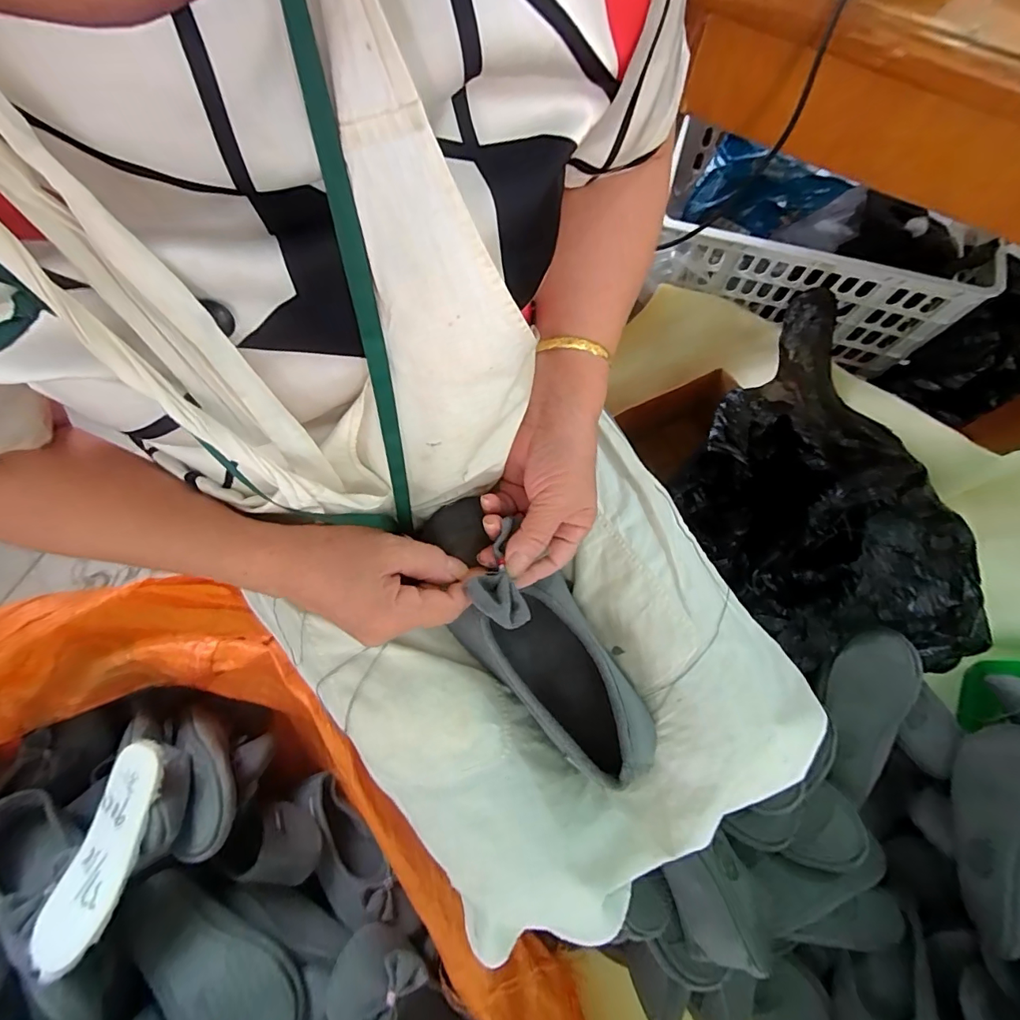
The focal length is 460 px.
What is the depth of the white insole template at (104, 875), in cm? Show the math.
Edges: (160, 744), (41, 983)
Physical span ~ 28.5 cm
Span in pixels = sqrt((160 - 41)**2 + (983 - 744)**2) = 267 px
Depth = focal length * physical span / span in pixels = 460 * 28.5 / 267 = 49.1 cm
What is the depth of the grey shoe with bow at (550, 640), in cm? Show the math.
Edges: (424, 523), (651, 764)
Physical span ~ 23.8 cm
Span in pixels = sqrt((651 - 424)**2 + (764 - 523)**2) = 331 px
Depth = focal length * physical span / span in pixels = 460 * 23.8 / 331 = 33.1 cm
